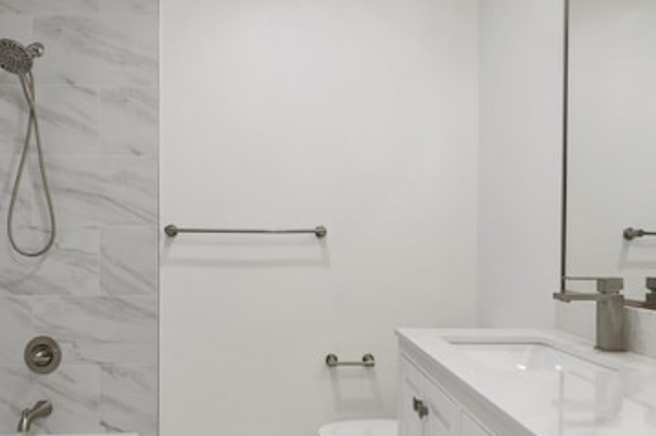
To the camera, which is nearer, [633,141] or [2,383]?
[633,141]

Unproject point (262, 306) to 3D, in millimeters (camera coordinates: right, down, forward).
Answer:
(-277, 385, 2576)

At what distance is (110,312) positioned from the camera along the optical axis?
2.57 metres

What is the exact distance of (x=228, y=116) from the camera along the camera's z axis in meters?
2.61

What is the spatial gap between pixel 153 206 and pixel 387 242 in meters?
1.01

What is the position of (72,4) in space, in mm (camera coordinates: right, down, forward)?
(-1068, -888, 2627)

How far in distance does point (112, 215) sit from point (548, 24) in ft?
6.01

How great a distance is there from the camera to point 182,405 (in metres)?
2.55

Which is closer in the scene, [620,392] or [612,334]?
[620,392]

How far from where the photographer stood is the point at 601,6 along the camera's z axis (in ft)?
5.29

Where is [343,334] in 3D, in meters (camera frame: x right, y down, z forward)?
(0.07, 0.51, 2.57)

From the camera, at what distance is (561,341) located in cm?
157

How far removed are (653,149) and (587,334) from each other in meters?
0.54

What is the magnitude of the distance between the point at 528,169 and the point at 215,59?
1.39 meters

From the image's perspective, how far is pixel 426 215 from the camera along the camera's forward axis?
260cm

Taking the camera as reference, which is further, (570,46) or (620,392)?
(570,46)

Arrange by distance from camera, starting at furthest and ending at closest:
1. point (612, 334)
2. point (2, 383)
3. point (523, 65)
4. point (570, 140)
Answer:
point (2, 383), point (523, 65), point (570, 140), point (612, 334)

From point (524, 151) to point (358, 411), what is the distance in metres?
1.28

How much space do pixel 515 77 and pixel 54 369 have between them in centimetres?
220

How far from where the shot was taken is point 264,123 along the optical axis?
2.61 metres

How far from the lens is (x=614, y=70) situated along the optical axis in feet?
5.11

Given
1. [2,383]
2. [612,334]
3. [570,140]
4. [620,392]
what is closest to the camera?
[620,392]

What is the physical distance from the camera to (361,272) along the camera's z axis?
2.58 m
